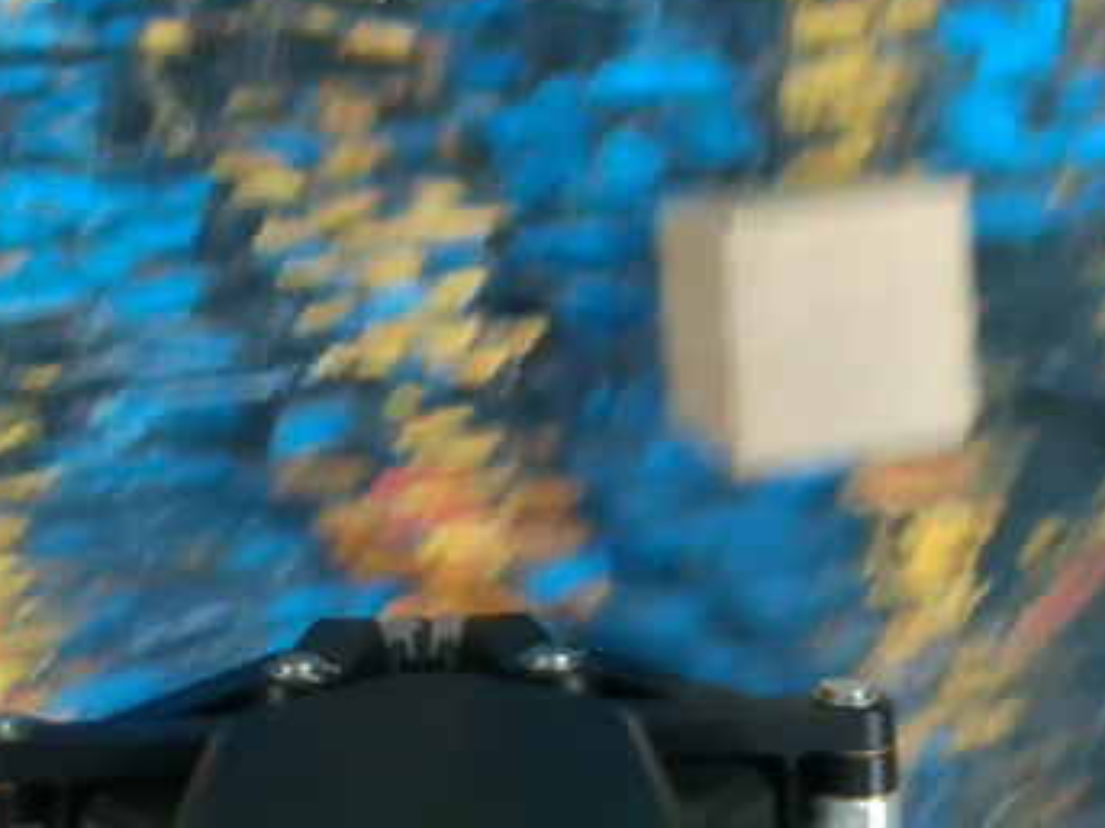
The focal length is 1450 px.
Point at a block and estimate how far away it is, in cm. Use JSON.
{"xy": [819, 307], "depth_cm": 34.6}
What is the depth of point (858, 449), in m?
0.352
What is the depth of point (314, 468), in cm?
39.5
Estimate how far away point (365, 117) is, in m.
0.387
